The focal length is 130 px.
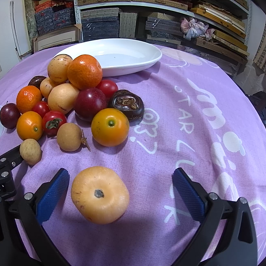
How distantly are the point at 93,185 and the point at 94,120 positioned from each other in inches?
2.28

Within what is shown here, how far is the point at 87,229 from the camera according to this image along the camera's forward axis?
3.05 inches

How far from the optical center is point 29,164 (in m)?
0.104

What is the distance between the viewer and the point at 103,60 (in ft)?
0.834

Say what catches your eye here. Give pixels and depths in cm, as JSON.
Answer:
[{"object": "pale orange fruit", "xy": [100, 195], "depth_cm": 7.4}, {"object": "empty white oval dish", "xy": [122, 57], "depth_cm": 26.8}]

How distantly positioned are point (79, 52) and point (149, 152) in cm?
34.6

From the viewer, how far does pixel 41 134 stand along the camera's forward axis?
12.0cm

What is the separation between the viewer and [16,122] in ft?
0.420

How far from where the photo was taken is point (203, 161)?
0.399ft

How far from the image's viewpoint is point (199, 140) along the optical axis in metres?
0.137

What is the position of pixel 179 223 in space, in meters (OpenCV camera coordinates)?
(0.044, 0.080, 0.085)

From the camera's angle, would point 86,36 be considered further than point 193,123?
Yes

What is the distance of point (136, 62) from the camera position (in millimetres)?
252

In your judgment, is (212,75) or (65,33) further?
(65,33)

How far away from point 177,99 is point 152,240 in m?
0.170

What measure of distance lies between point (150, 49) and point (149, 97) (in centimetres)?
19.1

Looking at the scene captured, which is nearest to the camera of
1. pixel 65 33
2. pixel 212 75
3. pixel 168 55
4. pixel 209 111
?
pixel 209 111

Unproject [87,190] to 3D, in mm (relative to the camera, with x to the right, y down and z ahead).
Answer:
(-29, 38, 73)
